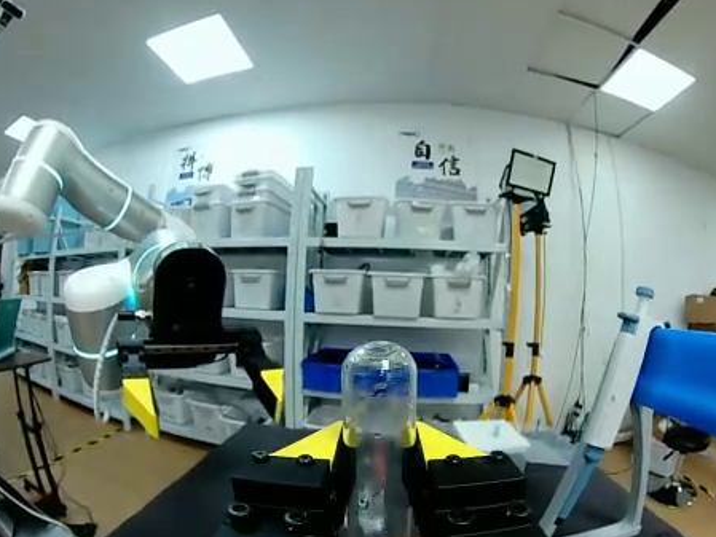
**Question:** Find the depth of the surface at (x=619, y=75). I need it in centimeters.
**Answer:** roughly 147.5 cm

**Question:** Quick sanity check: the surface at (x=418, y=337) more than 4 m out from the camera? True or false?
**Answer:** false

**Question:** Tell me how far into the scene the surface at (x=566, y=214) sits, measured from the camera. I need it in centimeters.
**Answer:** roughly 223.3 cm

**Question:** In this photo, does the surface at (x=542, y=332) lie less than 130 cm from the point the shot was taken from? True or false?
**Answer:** false

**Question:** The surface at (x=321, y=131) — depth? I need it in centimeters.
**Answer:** roughly 251.9 cm

